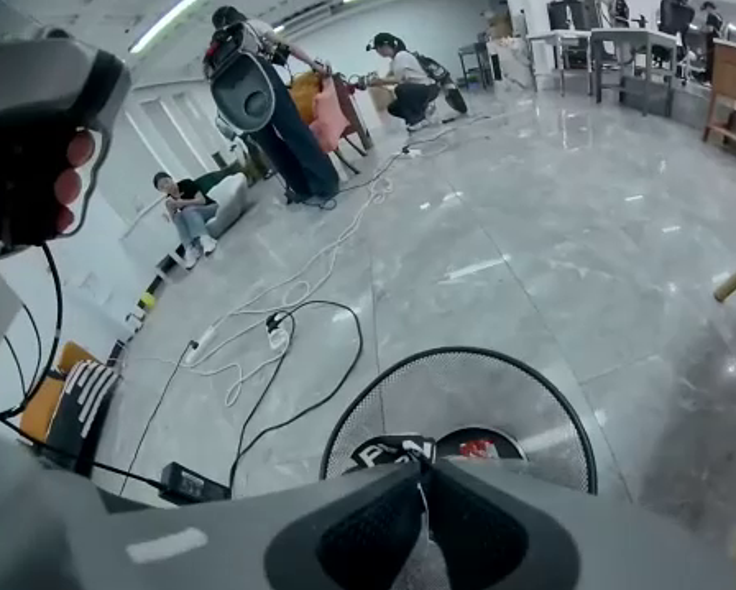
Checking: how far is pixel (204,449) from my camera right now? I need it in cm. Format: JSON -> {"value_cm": 68.3}
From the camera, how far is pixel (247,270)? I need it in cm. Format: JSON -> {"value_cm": 143.4}
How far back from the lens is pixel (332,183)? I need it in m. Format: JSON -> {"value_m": 1.654}
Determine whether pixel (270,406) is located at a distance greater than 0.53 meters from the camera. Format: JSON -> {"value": true}
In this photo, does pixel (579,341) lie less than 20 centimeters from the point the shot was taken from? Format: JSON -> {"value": false}
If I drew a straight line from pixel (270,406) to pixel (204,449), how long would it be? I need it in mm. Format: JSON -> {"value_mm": 324}
